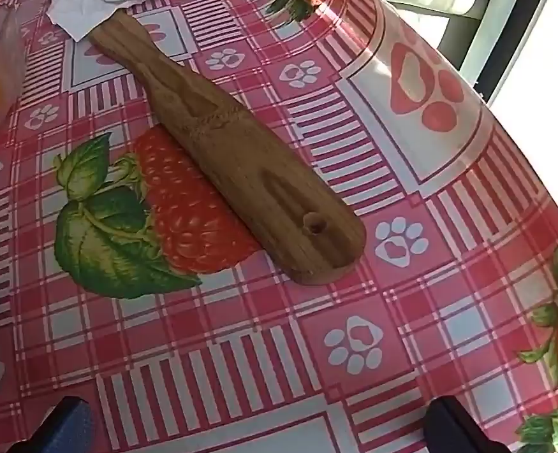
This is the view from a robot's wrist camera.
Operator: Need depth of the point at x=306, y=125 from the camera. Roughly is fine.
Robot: about 16 cm
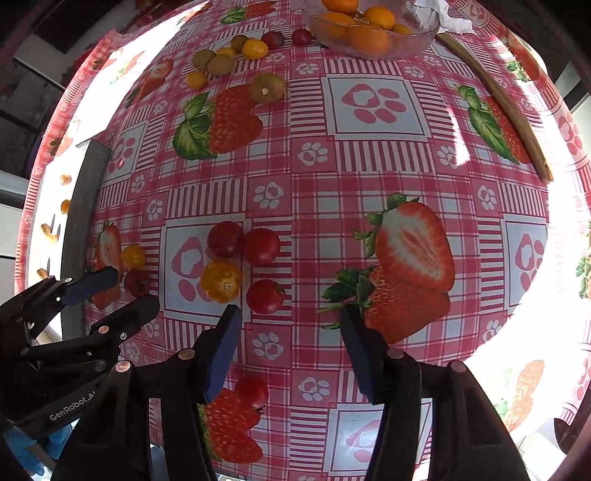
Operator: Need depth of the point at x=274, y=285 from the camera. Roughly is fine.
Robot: about 12 cm
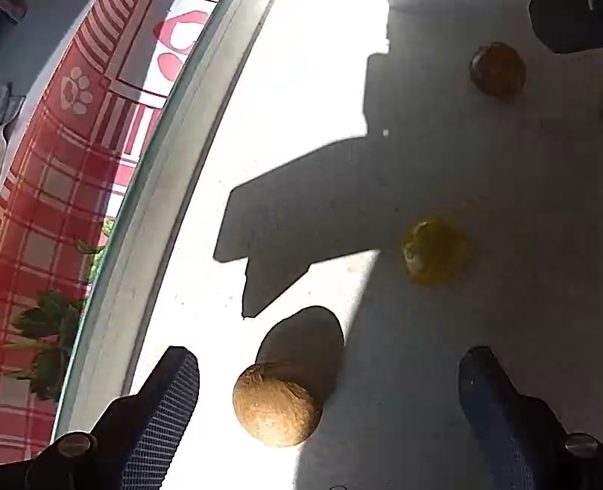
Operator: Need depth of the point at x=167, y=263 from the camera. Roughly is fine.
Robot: about 17 cm
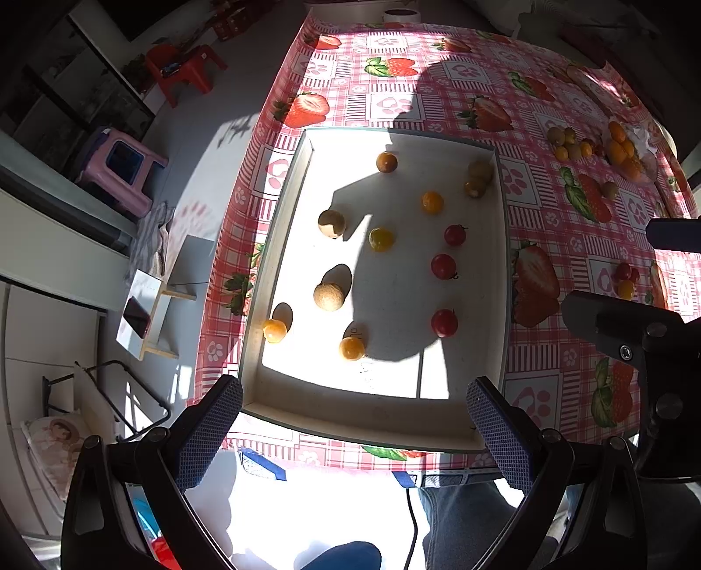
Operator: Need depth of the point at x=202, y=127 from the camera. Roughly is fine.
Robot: about 114 cm
